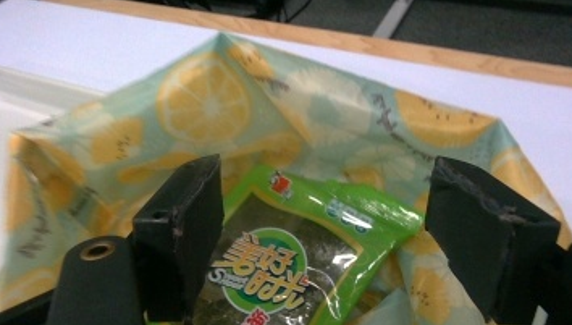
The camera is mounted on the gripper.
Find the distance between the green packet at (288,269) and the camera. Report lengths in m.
0.197m

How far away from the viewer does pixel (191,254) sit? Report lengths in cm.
7.7cm

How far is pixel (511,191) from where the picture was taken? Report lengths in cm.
7.7cm

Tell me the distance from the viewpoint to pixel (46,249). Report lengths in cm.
14.0cm

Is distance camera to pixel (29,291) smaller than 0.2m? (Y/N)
Y

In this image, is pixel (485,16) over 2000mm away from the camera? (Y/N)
N

